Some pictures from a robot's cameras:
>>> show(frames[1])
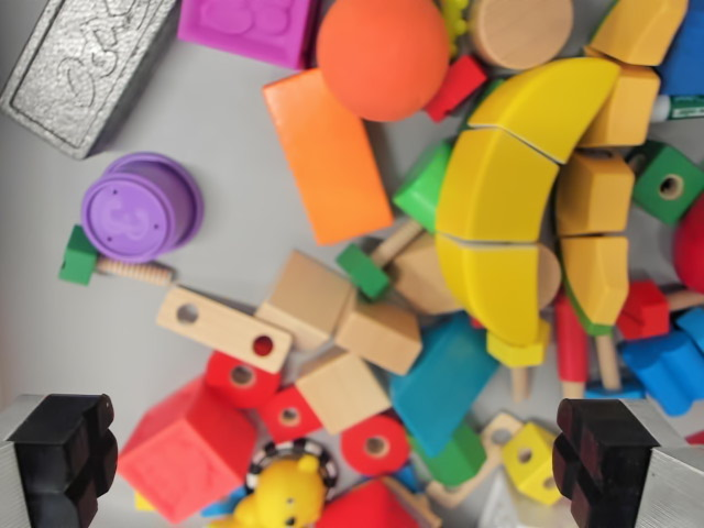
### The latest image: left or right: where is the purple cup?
left

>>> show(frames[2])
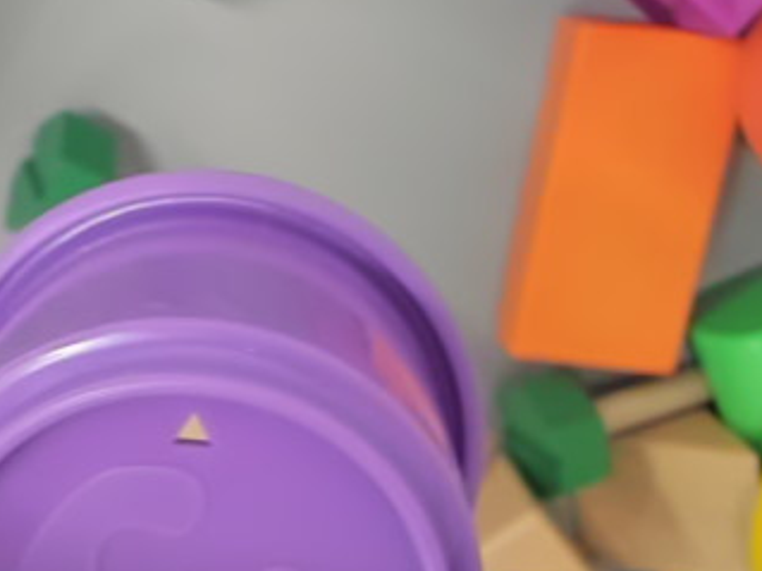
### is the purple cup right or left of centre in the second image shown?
left

